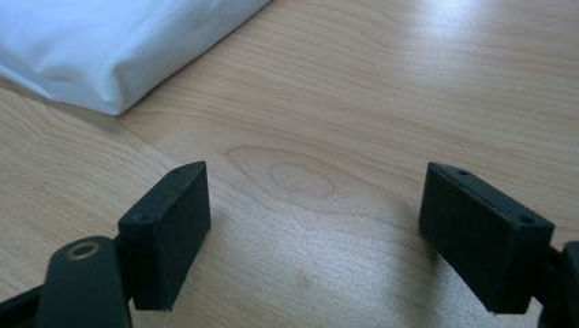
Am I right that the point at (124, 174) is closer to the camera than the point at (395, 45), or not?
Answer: Yes
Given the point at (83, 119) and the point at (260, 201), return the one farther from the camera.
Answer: The point at (83, 119)
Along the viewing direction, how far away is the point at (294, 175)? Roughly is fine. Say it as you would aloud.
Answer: One hundred fifteen millimetres
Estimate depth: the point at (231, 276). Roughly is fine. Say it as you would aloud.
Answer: Ninety-four millimetres
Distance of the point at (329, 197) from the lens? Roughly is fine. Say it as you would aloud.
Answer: One hundred ten millimetres
